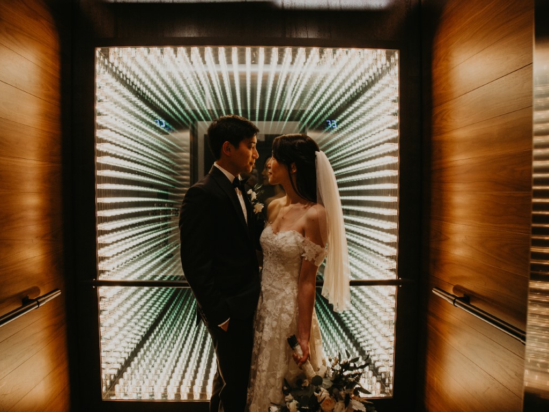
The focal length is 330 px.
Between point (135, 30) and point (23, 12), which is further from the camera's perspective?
point (135, 30)

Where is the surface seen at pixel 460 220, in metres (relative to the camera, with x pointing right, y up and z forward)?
(0.97, -0.08, 1.75)

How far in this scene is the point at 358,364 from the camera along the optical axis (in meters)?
2.19

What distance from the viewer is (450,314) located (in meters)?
1.86

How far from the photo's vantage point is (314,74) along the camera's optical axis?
207cm

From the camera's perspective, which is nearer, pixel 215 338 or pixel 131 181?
pixel 215 338

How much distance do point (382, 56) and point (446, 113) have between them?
550mm

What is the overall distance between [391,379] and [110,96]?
254 cm

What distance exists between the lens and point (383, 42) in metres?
2.04

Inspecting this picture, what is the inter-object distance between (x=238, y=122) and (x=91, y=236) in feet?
3.86

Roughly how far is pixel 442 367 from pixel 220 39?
2.33 m

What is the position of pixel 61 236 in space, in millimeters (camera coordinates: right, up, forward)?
(-1288, -187, 1924)

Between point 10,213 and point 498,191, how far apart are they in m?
2.27

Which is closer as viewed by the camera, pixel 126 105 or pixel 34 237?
pixel 34 237

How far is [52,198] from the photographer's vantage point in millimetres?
1844

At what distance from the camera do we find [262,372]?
1.61 meters

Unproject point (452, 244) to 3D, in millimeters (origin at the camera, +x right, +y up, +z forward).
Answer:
(967, -212, 1824)

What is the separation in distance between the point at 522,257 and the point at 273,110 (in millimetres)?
1483

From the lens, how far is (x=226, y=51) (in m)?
1.99

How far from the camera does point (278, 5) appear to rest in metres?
1.99

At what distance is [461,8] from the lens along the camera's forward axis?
68.3 inches
